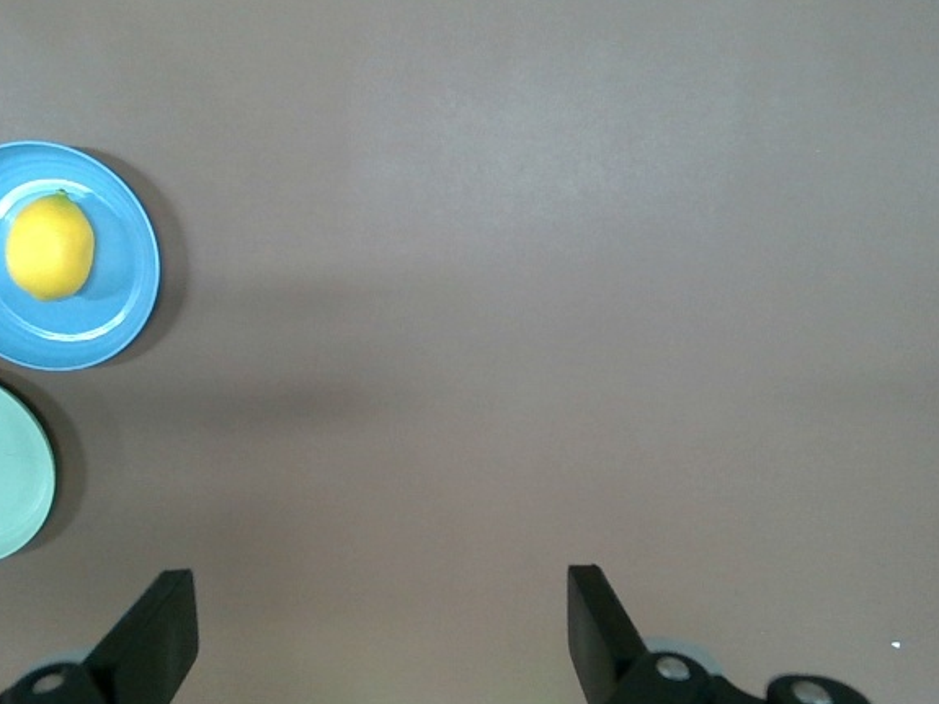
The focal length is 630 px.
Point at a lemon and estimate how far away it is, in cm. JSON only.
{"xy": [49, 252], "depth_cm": 50.6}
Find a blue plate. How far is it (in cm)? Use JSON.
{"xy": [71, 334], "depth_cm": 57.5}
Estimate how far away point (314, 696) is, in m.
0.658
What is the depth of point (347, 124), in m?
0.551
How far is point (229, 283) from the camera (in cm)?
57.8
